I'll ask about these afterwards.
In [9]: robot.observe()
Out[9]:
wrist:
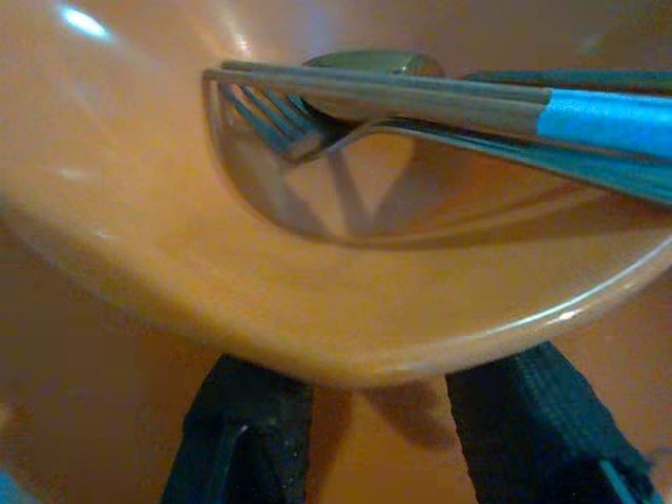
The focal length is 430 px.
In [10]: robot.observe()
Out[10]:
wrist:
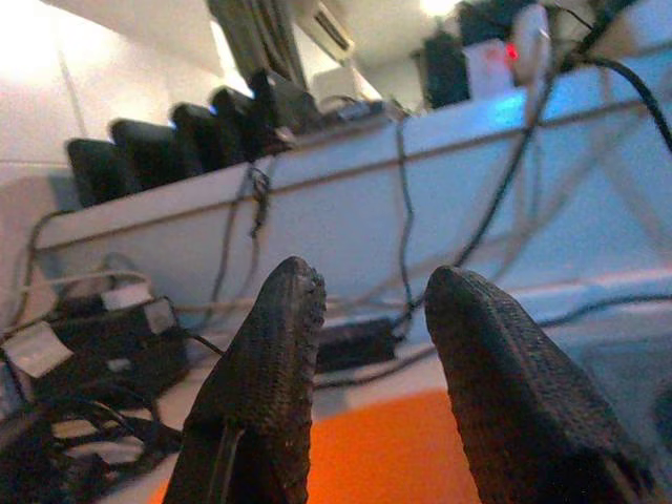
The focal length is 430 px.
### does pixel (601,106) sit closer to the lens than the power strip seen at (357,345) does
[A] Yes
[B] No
[A] Yes

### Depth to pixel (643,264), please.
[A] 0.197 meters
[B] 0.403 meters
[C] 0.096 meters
[B] 0.403 meters

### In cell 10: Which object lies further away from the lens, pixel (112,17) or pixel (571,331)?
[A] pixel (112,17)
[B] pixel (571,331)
[A] pixel (112,17)

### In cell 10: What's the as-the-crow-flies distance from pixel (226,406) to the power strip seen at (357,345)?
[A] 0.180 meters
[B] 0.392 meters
[B] 0.392 meters

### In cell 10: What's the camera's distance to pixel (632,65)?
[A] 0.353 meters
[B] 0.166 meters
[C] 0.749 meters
[A] 0.353 meters

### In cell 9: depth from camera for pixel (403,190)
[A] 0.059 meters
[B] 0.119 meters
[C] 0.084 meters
[B] 0.119 meters

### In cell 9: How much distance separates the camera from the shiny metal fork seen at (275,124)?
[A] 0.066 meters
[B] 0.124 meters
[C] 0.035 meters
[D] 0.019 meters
[B] 0.124 meters

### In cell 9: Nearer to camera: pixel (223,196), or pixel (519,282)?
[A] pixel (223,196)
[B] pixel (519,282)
[B] pixel (519,282)

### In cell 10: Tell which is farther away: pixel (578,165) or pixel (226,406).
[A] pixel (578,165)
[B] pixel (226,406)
[A] pixel (578,165)

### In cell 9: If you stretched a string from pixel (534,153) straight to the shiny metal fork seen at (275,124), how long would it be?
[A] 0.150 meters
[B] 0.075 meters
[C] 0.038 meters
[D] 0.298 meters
[B] 0.075 meters

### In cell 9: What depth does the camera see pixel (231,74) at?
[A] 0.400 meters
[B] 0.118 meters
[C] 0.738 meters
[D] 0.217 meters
[B] 0.118 meters

